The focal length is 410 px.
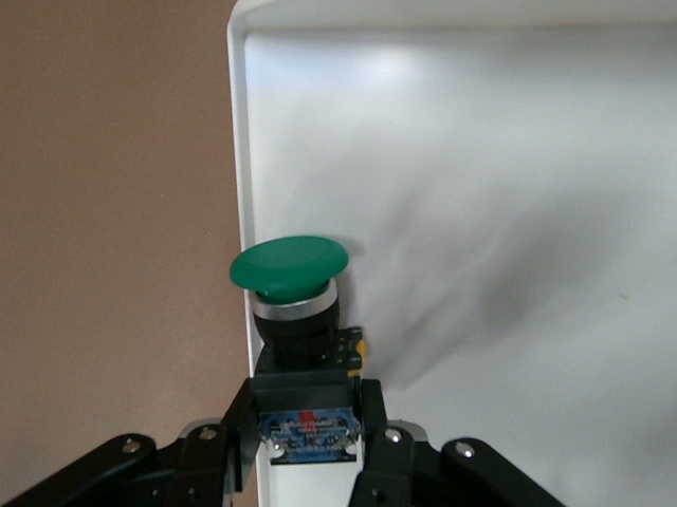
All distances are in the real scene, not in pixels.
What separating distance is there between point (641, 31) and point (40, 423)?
37.0 cm

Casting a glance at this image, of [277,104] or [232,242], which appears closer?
[277,104]

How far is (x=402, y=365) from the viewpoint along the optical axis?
181 mm

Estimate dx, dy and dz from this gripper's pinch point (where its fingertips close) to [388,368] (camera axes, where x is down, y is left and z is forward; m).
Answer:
(-0.009, -0.032, 0.019)

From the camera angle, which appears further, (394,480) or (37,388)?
(37,388)

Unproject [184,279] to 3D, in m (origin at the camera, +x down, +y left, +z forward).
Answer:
(0.012, 0.079, 0.206)

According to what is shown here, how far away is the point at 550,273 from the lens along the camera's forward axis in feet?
0.521

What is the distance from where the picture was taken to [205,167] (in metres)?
0.184

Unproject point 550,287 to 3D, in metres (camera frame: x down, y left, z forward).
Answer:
(0.013, -0.082, 0.160)

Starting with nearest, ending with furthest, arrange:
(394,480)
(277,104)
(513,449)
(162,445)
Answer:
1. (394,480)
2. (277,104)
3. (513,449)
4. (162,445)

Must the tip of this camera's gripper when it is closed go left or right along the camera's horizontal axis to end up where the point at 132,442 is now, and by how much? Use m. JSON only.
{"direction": "left", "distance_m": 0.046}

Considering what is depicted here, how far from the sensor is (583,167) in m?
0.146

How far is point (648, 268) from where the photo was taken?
152 millimetres

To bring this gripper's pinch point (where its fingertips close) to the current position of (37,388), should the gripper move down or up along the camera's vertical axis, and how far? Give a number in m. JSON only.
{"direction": "down", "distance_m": 0.024}

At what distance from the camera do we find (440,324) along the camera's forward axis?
0.567ft

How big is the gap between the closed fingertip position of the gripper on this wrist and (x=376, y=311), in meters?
0.045

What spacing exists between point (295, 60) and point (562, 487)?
0.217 m

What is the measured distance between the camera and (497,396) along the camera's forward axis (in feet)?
0.585

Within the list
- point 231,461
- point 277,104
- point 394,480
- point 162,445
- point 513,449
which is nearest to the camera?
point 394,480

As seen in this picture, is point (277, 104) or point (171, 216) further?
point (171, 216)

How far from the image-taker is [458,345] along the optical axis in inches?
6.86

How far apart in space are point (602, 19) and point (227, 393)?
0.758ft

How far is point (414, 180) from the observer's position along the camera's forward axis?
0.156 m

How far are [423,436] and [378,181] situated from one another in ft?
0.301

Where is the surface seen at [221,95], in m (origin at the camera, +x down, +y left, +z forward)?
(-0.068, 0.051, 0.173)

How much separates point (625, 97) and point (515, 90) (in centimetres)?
3.6

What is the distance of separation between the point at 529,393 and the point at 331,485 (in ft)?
0.347
